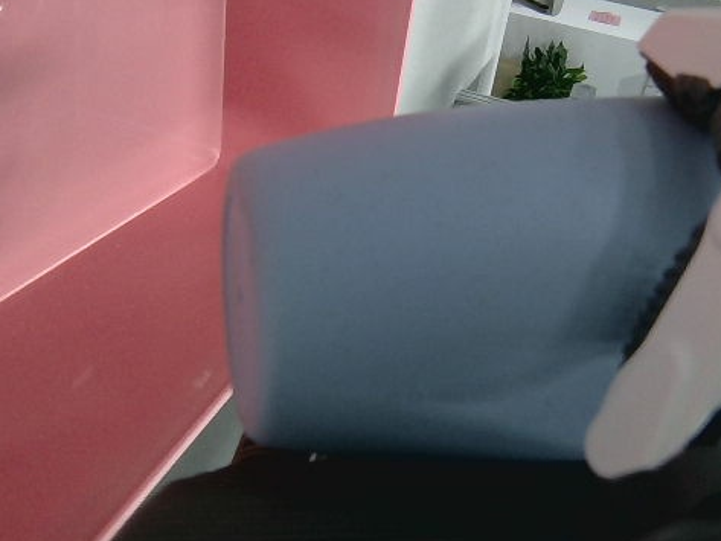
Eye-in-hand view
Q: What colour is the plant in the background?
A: The plant is green.
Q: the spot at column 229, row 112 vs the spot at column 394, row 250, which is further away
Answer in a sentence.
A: That's the spot at column 229, row 112.
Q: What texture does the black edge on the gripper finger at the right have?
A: Ridged, with small teeth
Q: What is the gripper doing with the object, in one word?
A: Holding
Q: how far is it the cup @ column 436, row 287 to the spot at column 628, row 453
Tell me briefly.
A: Estimated: 0.032 meters.
